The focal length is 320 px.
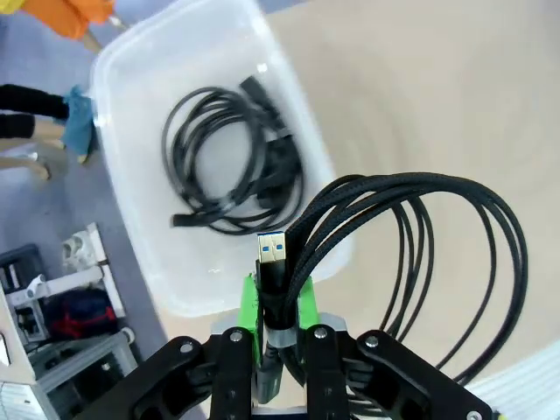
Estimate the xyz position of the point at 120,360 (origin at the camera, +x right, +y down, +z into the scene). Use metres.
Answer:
(-0.776, 0.709, 1.305)

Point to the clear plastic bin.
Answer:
(118, 131)

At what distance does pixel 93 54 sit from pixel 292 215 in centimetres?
180.3

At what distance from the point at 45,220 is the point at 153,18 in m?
1.837

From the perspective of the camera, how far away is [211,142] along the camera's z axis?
39.3 cm

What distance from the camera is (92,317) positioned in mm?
1387

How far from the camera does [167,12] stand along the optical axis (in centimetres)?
29.0

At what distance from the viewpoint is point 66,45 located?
1.487 m

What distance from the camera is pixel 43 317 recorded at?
1415 mm

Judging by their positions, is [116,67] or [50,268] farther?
[50,268]

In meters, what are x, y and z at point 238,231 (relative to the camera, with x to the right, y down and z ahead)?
(-0.048, 0.018, 0.376)

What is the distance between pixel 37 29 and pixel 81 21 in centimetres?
119.2

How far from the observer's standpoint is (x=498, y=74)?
331 millimetres

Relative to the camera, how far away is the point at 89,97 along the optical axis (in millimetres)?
1455

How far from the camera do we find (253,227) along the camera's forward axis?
372 mm

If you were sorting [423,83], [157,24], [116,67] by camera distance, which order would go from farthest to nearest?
[423,83]
[116,67]
[157,24]

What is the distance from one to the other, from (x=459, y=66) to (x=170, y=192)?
1.390 ft

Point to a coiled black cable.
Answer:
[411, 227]

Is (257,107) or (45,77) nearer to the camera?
(257,107)
